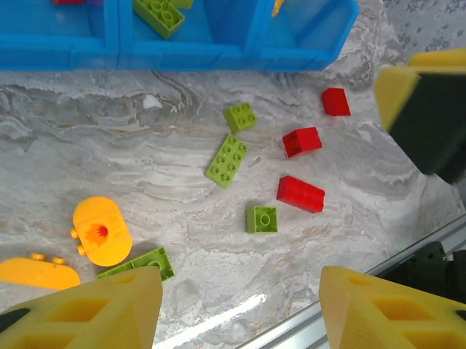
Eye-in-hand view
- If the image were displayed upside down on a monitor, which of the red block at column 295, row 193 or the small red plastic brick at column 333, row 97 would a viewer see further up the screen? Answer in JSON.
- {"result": "the red block"}
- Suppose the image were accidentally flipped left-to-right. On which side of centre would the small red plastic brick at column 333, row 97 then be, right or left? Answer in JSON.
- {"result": "left"}
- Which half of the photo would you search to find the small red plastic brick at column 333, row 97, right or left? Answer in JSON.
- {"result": "right"}
